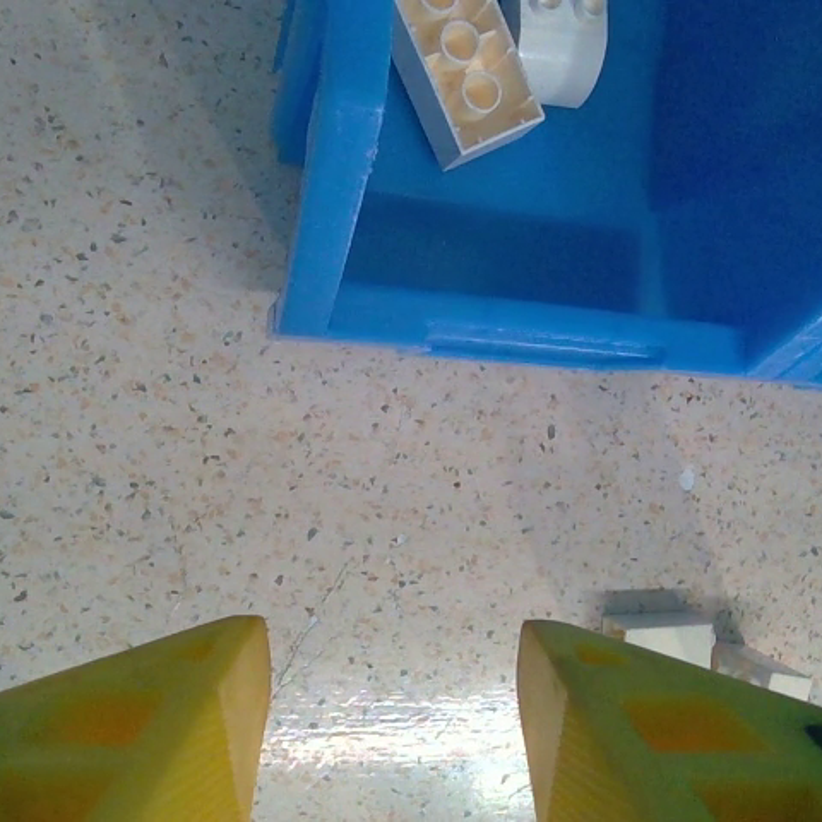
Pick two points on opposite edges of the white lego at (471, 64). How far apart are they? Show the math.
Real size: about 3.6 cm
Endpoints: (408, 90), (514, 47)
Size in the image = sqrt((514 - 408)^2 + (90 - 47)^2) = 114 px
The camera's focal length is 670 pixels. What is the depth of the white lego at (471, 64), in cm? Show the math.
Depth = focal length * real size / size in the image = 670 * 3.6 / 114 = 21.2 cm
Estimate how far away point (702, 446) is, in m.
0.265
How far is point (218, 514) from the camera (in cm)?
21.8
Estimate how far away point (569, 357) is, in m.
0.204
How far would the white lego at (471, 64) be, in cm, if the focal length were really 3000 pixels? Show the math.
Depth = focal length * real size / size in the image = 3000 * 3.6 / 114 = 94.7 cm
